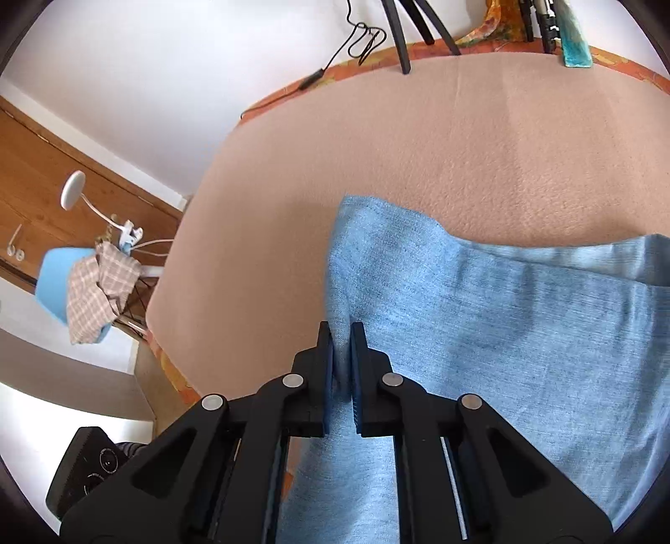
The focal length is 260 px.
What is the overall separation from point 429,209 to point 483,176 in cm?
5.5

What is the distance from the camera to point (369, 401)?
6.8cm

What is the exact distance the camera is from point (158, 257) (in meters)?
1.33

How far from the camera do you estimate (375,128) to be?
0.27m

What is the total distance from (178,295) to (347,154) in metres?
0.36

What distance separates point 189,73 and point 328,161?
1.952ft

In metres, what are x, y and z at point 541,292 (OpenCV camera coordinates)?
(0.114, 0.016, 0.109)

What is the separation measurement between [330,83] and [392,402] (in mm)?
474

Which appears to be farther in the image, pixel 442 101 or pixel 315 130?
pixel 315 130

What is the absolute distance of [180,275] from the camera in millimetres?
410

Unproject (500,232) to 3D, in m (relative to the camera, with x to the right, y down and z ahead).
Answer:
(0.118, -0.022, 0.158)

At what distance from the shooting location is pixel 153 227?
1.39 metres

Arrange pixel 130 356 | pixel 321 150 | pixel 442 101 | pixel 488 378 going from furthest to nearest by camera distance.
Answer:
pixel 130 356, pixel 321 150, pixel 442 101, pixel 488 378

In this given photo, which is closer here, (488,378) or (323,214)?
(488,378)

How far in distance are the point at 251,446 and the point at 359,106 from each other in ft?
1.19

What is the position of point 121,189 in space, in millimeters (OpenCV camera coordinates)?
(-1385, -476, 1189)

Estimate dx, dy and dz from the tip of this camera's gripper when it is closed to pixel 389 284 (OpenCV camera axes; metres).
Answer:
(0.028, -0.025, 0.006)

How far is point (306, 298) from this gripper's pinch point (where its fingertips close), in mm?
105

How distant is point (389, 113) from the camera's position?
0.26 m

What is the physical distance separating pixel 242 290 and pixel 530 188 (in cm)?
30.4

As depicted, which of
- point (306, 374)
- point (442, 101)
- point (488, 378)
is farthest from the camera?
point (442, 101)

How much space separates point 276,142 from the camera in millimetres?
381

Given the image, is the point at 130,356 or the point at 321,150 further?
the point at 130,356

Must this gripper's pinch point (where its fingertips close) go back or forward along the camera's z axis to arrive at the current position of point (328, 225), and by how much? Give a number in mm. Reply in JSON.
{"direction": "forward", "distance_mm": 118}

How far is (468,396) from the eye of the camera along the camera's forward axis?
62 mm

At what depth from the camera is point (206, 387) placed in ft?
0.87

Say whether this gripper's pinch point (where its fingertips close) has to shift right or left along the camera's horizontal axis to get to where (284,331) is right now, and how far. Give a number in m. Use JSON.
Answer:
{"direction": "left", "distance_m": 0.048}
